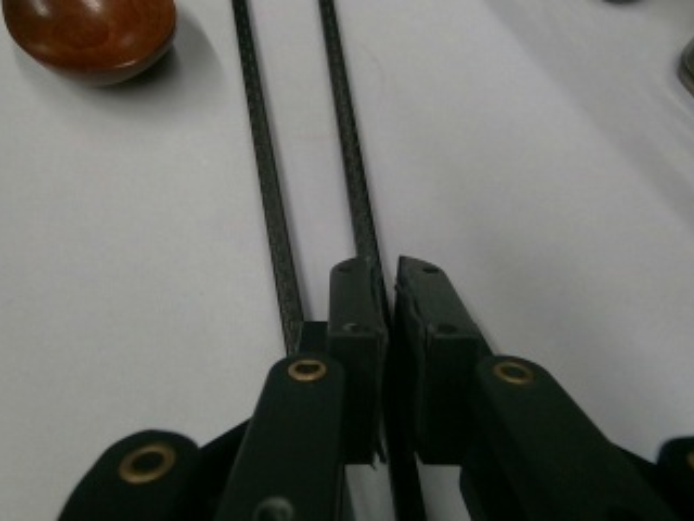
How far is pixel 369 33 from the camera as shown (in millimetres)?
144

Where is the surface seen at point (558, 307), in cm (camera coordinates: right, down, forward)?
(4.9, 1.1, 11.1)

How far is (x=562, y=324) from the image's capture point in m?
0.110

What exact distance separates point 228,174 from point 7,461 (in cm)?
8.3

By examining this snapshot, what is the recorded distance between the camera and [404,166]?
0.126 metres

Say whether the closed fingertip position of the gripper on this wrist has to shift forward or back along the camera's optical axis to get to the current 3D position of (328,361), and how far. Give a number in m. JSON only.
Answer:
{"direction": "back", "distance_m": 0.045}

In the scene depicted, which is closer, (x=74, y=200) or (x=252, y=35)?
(x=74, y=200)

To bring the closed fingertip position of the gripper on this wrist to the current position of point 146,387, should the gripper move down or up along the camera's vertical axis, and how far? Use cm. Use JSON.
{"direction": "down", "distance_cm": 2.2}

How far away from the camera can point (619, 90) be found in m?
0.134

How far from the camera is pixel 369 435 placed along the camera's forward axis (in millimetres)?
72

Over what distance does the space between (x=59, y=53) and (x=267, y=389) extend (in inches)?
4.72

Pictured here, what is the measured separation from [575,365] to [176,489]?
8.9cm

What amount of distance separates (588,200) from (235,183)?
0.092 metres

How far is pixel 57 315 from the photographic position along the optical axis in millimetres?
112

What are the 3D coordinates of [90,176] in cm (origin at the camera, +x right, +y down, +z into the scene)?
(-7.0, -2.3, 12.7)

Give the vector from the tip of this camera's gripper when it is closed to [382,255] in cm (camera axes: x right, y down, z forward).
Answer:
(0.2, -0.8, -0.3)

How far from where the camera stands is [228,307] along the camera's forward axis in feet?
0.370

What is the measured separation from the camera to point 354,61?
0.140 meters

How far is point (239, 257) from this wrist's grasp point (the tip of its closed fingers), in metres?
0.034

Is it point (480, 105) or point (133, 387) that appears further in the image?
point (480, 105)

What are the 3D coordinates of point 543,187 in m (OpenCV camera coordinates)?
(0.051, -0.019, 0.123)

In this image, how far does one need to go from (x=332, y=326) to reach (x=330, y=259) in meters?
0.036

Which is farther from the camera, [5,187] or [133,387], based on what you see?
[5,187]

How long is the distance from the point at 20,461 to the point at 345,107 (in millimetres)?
117

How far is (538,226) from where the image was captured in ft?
0.391
